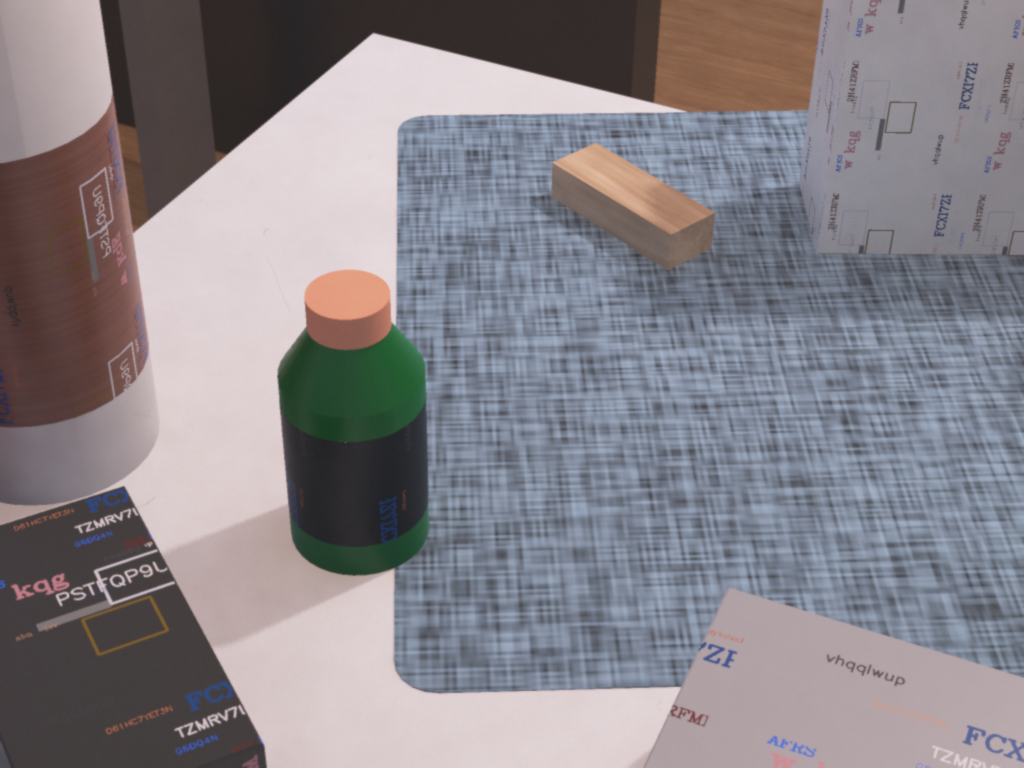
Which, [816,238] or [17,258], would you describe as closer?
[17,258]

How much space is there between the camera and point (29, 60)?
0.582 m

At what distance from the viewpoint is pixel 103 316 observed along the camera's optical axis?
2.159ft

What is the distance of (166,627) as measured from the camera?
533 mm

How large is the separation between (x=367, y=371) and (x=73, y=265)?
11.6 cm

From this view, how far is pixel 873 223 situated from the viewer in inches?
32.44

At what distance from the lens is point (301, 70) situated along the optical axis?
2144 millimetres

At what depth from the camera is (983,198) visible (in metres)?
0.816

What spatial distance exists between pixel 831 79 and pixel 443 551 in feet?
0.964

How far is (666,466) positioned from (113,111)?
0.257 meters

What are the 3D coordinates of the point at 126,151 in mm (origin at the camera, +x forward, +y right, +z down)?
(2287, -500, -302)

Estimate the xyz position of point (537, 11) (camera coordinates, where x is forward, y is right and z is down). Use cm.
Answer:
(194.3, 2.8, -41.0)

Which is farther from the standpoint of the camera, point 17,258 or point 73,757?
point 17,258

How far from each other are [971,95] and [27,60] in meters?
0.416

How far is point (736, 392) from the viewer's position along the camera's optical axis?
2.469ft

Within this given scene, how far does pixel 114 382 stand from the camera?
0.678m

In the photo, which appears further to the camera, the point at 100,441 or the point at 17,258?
the point at 100,441
